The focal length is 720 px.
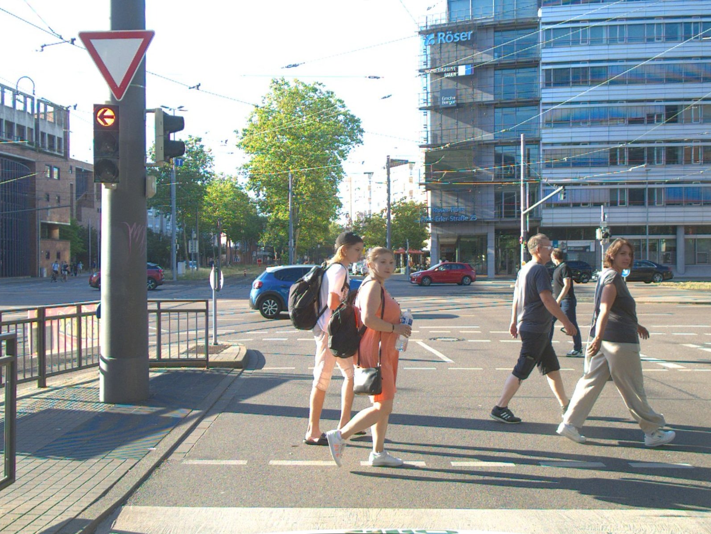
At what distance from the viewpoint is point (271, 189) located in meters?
73.6

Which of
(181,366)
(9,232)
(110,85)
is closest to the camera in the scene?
(110,85)

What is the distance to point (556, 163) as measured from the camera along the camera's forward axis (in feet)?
199

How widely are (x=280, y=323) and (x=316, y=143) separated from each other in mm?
50540

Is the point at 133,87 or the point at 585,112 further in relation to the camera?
the point at 585,112

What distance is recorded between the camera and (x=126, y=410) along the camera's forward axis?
760 centimetres

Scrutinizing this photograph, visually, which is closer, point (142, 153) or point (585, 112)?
point (142, 153)

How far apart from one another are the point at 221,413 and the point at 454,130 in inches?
2294

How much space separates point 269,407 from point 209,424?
3.12 ft

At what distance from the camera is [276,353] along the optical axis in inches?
487

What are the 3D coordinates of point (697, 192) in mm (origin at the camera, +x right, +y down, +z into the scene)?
(28442, -5870, 59303)

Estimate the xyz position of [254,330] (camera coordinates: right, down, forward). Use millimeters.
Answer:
(-2417, 1451, 17294)

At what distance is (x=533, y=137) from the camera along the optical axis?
6116cm

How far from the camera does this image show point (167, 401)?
803 centimetres

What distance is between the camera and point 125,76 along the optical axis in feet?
25.8

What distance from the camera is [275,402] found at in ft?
26.3

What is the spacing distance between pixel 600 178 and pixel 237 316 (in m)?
46.7

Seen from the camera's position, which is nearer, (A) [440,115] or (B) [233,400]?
(B) [233,400]

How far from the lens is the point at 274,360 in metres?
11.5

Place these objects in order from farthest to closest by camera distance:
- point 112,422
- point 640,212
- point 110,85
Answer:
point 640,212
point 110,85
point 112,422

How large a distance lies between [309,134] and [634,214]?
29.0 metres

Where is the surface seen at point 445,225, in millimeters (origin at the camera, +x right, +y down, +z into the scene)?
(8201, -3542, 65011)

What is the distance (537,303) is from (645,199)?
57.5 meters
